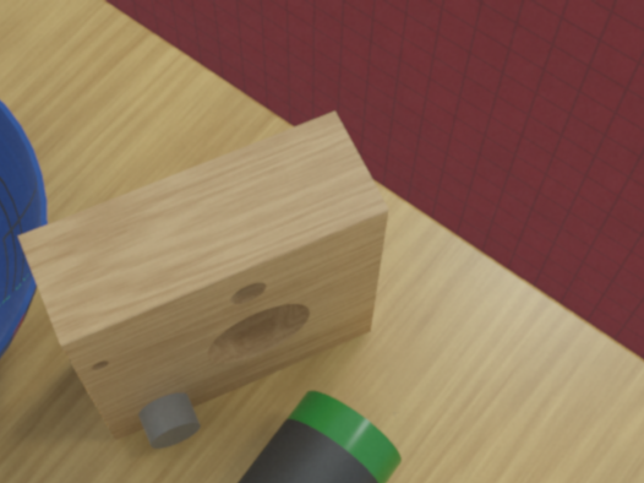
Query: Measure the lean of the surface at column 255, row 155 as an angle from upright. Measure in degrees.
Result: 90 deg
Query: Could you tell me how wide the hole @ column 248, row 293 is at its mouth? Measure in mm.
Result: 14 mm
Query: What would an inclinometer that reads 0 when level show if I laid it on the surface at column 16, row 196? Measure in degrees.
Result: 59 deg
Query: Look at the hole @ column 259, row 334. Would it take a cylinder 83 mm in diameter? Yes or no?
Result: no
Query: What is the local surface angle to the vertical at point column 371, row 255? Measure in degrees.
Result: 0 deg
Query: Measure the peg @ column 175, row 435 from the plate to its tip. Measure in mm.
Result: 14 mm
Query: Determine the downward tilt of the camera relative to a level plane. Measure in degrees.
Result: 64 deg
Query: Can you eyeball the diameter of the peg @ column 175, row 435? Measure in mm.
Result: 22 mm
